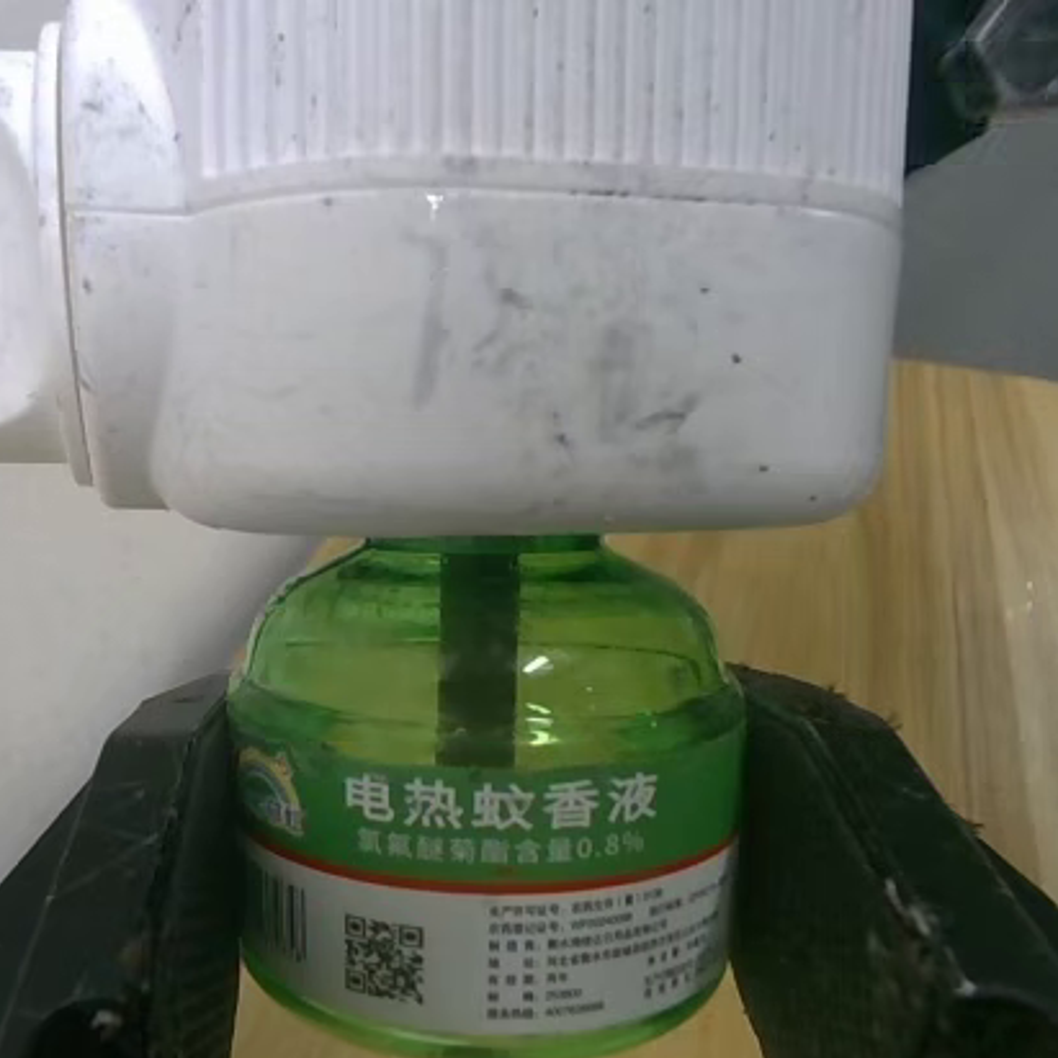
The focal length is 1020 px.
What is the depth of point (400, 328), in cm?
5.7
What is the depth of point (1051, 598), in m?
0.314
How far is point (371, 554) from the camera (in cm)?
7.4
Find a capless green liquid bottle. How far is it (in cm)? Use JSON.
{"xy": [482, 796], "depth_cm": 6.7}
